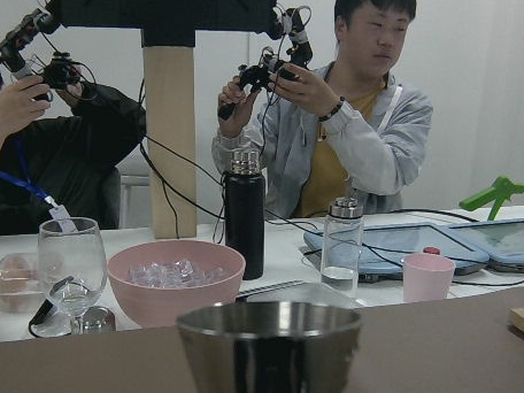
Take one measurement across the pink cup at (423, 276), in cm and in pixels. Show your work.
Physical span ≈ 6.8 cm
Endpoints: (404, 277), (452, 276)
Span in the image = √((452 - 404)² + (277 - 276)²) = 48 px
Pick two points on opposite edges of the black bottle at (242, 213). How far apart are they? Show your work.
Physical span ≈ 6.5 cm
Endpoints: (225, 213), (263, 213)
Span in the image = 263 - 225 = 38 px
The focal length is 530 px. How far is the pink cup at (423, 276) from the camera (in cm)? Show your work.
Depth = focal length · physical span / span in the image = 530 · 6.8 / 48 = 75.1 cm
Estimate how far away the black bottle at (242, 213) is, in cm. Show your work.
Depth = focal length · physical span / span in the image = 530 · 6.5 / 38 = 90.7 cm
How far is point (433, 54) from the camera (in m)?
2.627
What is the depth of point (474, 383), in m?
0.469
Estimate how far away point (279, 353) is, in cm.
11.8
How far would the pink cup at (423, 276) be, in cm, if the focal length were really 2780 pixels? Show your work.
Depth = focal length · physical span / span in the image = 2780 · 6.8 / 48 = 393.8 cm
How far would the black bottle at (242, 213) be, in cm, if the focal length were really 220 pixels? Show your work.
Depth = focal length · physical span / span in the image = 220 · 6.5 / 38 = 37.6 cm
